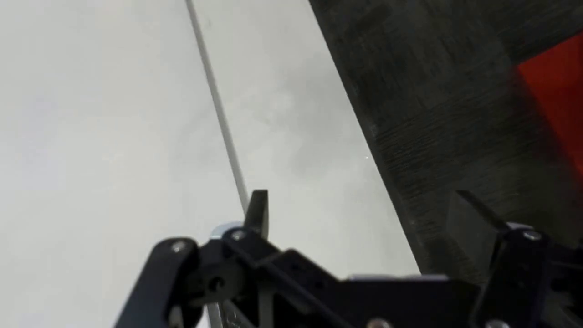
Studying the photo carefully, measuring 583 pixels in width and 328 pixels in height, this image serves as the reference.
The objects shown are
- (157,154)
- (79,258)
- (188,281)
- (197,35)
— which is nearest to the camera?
(188,281)

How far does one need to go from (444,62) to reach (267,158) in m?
0.822

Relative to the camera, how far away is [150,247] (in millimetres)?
380

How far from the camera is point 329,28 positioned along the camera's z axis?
4.722 feet

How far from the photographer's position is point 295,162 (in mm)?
771

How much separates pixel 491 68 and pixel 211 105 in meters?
0.947

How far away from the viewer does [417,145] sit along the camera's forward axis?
1184mm

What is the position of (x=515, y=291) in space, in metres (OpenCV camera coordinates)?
(0.054, 0.031, 0.082)

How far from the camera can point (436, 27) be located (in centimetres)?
118.5

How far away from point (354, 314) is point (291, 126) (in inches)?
29.98

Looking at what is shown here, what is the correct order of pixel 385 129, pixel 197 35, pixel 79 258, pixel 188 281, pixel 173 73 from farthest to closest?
pixel 385 129, pixel 197 35, pixel 173 73, pixel 79 258, pixel 188 281

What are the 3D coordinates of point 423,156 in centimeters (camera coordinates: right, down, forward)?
(45.4, -3.2, 117.1)

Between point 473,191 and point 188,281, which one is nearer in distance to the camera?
point 188,281

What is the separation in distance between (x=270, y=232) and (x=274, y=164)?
0.511ft

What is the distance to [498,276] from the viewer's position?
0.088 m

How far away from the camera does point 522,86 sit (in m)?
1.027

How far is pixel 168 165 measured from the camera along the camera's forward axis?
1.466ft

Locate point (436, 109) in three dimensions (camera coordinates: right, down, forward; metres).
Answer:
(0.495, -0.197, 1.159)

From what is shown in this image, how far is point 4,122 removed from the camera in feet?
1.039

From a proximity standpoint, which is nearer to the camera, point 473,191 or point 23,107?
point 23,107

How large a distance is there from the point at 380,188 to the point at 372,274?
0.387 meters

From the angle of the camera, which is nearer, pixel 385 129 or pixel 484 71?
pixel 484 71

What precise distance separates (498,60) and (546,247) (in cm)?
117.5
